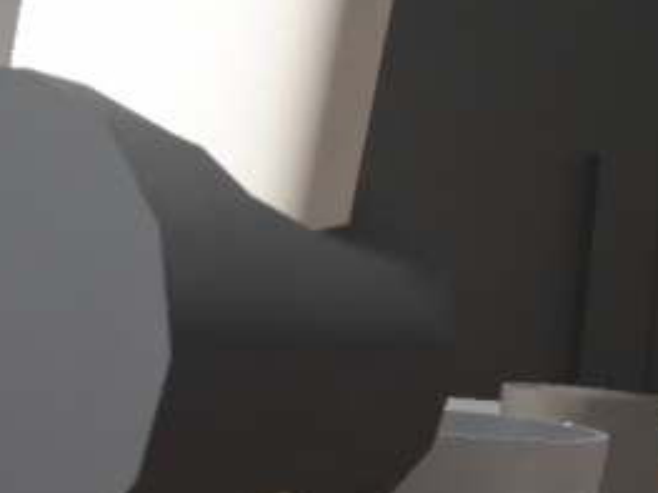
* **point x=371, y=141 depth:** 99.8 cm
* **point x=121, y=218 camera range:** 20.4 cm
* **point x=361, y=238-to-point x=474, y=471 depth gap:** 9.0 cm
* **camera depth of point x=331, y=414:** 24.0 cm
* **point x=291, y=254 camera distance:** 22.9 cm
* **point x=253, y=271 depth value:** 21.9 cm
